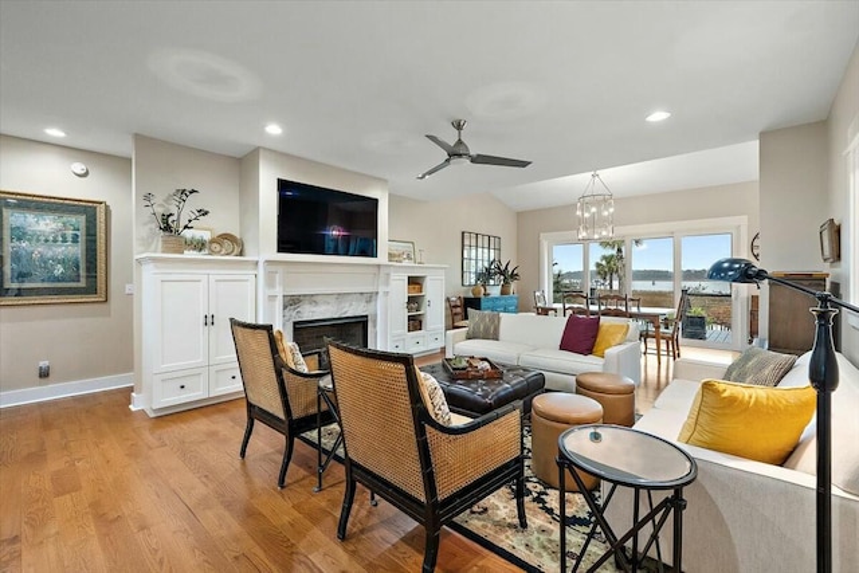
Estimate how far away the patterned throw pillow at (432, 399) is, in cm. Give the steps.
Edge pixels: (417, 366), (451, 424)
Physical size ≈ 30.6 cm
Size in the image = √((451 − 417)² + (424 − 366)²) = 67 px
Focal length ≈ 390 px
Depth = focal length × physical size / size in the image = 390 × 30.6 / 67 = 178.1 cm
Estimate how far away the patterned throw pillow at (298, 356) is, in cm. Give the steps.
Edge pixels: (291, 341), (301, 372)
Physical size ≈ 21.6 cm
Size in the image = √((301 − 291)² + (372 − 341)²) = 33 px
Depth = focal length × physical size / size in the image = 390 × 21.6 / 33 = 255.3 cm
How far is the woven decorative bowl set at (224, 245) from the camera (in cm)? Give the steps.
Edge pixels: (209, 244), (243, 244)
Physical size ≈ 37.7 cm
Size in the image = 243 − 209 = 34 px
Depth = focal length × physical size / size in the image = 390 × 37.7 / 34 = 432.4 cm
